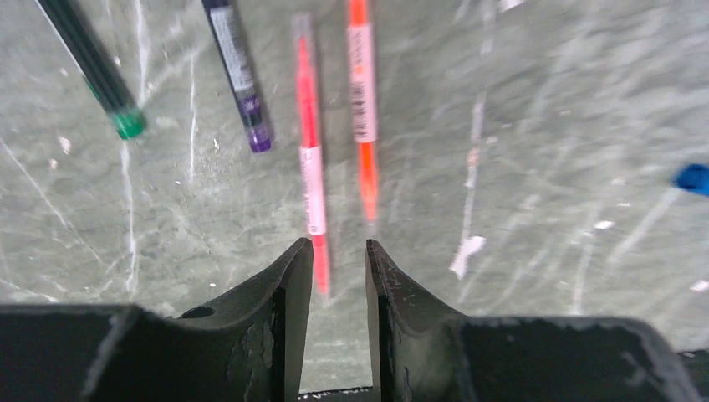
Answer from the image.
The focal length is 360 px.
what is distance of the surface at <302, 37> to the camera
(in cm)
14.9 centimetres.
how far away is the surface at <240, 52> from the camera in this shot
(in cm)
14.4 centimetres.
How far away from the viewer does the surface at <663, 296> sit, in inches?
9.8 inches.
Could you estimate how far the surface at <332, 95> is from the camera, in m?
0.162 metres.
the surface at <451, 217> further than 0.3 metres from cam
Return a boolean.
False
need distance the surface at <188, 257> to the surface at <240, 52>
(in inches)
4.6 inches.
